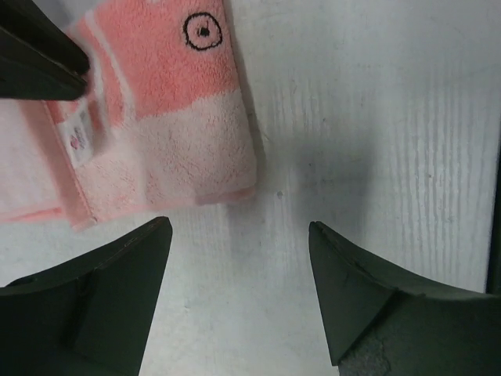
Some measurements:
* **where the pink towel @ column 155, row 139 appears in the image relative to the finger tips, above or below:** above
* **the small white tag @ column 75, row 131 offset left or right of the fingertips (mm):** left by 114
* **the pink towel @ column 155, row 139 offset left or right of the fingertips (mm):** left by 54
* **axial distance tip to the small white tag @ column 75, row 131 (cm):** 8.0
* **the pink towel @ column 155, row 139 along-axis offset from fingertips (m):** 0.063
